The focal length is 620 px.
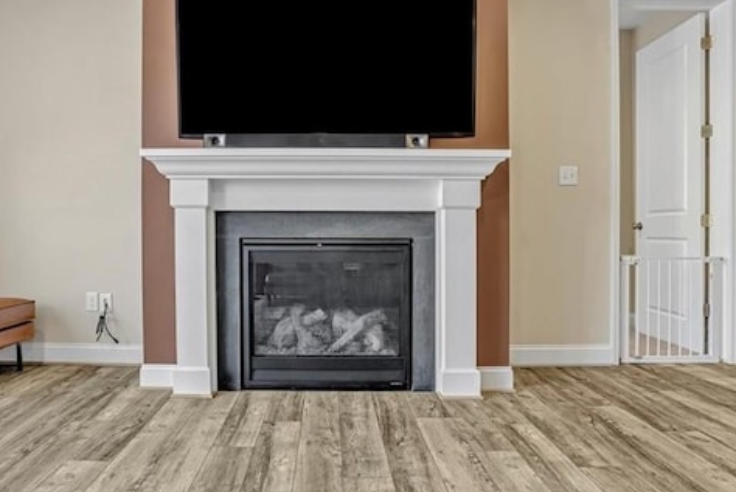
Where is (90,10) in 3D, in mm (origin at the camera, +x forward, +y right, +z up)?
(3605, -1665, 1419)

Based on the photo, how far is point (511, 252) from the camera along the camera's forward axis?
378 cm

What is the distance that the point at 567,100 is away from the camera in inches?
149

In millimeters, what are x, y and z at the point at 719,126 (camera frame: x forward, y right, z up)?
(4033, 2177, 745)

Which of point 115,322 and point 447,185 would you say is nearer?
point 447,185

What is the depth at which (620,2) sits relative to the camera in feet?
12.6

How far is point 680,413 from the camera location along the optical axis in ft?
9.45

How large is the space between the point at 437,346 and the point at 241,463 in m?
1.29

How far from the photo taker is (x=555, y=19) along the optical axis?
12.3ft

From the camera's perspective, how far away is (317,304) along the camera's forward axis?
10.6 ft

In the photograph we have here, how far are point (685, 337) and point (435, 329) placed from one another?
201cm

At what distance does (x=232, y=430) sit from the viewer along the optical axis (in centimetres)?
252

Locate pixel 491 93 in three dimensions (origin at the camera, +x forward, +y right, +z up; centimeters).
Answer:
(321, 62, 78)

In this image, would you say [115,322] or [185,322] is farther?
[115,322]

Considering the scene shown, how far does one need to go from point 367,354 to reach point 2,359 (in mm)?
2250

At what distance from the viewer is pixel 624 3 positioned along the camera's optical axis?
3852mm

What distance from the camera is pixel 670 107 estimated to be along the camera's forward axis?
14.6 feet

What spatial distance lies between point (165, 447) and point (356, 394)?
3.46 ft

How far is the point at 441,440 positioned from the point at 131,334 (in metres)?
2.10

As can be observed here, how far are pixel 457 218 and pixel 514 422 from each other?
985mm
